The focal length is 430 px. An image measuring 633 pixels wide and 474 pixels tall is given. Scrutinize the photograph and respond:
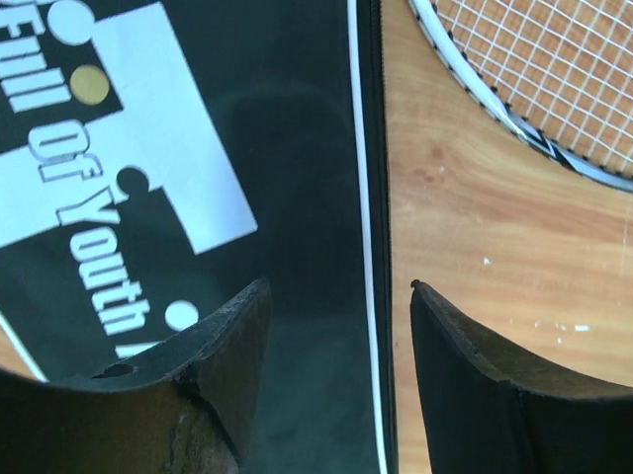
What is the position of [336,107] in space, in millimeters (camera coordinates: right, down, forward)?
(8, -47, 155)

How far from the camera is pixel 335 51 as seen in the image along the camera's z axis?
0.15m

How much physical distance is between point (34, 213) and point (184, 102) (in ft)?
0.22

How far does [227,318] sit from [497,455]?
69 mm

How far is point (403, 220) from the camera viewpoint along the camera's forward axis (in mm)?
188

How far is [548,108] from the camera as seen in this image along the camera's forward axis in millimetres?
177

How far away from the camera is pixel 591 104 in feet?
0.58

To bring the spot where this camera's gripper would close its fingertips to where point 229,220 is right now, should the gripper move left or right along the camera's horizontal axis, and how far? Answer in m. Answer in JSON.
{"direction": "left", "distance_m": 0.040}

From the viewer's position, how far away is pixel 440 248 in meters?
0.19

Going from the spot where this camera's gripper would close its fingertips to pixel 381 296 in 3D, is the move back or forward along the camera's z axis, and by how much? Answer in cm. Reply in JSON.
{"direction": "forward", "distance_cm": 2.8}

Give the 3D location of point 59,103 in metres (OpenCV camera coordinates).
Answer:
(-0.085, -0.044, 0.147)

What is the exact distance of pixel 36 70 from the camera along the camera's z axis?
144 millimetres

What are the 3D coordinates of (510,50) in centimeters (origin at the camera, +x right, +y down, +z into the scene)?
(7.9, -7.6, 16.9)

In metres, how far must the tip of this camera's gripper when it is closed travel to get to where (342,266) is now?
0.02

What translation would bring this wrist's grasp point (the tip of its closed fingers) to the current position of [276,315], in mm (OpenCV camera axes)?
(-24, 13, 23)

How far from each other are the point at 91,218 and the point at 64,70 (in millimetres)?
50

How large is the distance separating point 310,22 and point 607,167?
147 mm

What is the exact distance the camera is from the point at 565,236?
197 millimetres

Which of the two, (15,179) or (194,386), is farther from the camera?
(15,179)

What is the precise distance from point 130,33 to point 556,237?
0.20 metres

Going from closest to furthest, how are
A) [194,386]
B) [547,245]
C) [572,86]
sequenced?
[194,386], [572,86], [547,245]

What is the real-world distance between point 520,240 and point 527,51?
3.26 inches

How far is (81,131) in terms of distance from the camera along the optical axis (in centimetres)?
14.9

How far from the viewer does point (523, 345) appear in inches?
8.38

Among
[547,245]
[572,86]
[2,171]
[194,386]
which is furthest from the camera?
[547,245]

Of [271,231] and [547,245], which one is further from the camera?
[547,245]
